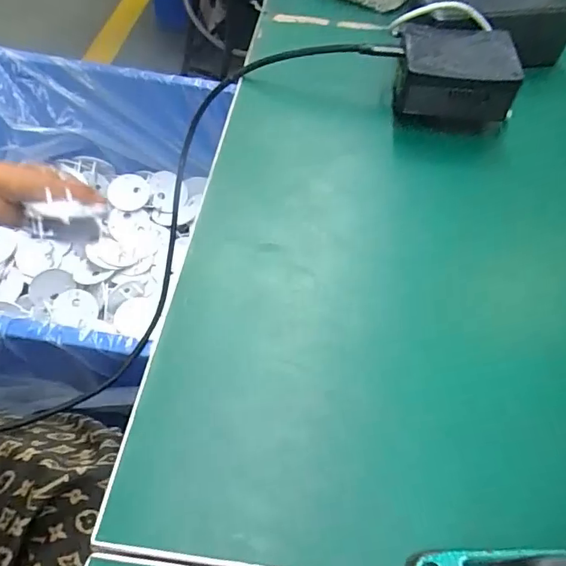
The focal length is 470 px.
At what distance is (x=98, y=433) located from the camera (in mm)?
335

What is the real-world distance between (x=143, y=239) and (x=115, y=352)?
36.1cm

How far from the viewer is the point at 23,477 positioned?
283mm

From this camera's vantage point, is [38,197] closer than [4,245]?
Yes

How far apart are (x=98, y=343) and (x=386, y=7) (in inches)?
15.70

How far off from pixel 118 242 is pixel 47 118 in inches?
7.64

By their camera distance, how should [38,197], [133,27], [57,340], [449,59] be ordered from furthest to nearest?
[133,27] > [38,197] > [57,340] > [449,59]

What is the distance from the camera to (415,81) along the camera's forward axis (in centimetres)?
31.5

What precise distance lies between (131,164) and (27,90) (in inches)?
6.39

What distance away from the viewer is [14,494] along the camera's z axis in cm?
27.8

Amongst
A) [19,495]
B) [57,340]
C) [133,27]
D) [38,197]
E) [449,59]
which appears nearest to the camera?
[19,495]

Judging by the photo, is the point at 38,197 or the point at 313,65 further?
the point at 38,197

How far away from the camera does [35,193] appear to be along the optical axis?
48.4cm

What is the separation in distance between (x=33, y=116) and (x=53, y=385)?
14.85 inches

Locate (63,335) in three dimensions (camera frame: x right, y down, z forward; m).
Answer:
(-0.191, 0.046, 0.412)

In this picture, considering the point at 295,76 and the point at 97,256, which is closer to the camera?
the point at 295,76

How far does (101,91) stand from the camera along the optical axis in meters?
0.643

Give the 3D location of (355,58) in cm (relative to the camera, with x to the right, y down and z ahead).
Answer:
(5.3, -16.5, 34.9)

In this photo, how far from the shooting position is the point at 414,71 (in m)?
0.311

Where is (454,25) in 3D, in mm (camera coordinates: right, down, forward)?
(125, -189, 346)

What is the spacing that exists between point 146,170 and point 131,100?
0.367 feet

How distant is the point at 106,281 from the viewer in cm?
69.5

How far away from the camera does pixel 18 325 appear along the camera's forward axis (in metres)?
0.412
